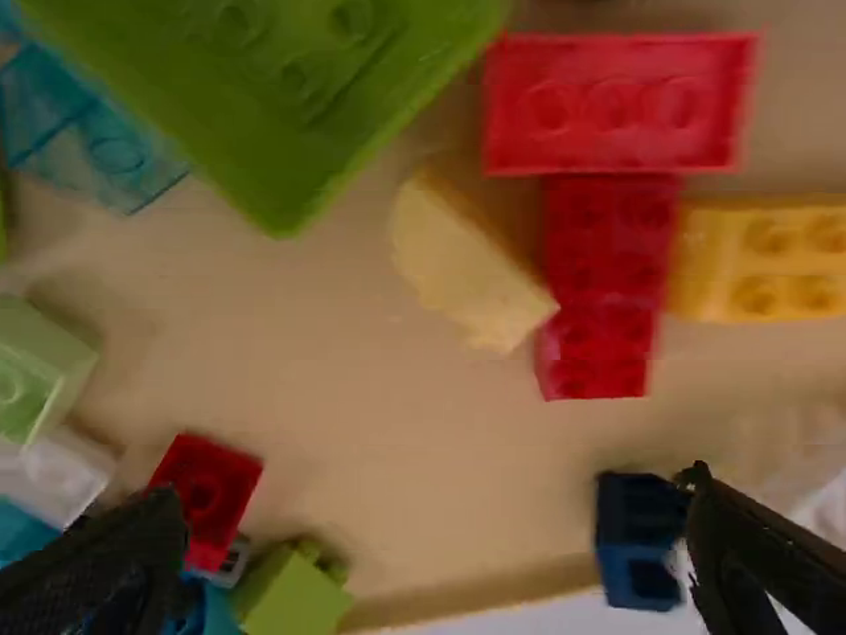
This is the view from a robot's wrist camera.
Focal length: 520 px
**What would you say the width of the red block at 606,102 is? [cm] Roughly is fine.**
3 cm

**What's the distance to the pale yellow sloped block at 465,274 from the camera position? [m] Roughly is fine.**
0.13 m

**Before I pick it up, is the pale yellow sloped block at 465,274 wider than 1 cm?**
yes

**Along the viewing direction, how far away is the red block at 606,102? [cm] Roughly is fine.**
12 cm

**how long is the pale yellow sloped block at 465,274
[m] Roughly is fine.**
0.05 m

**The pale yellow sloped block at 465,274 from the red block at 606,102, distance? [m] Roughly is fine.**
0.05 m

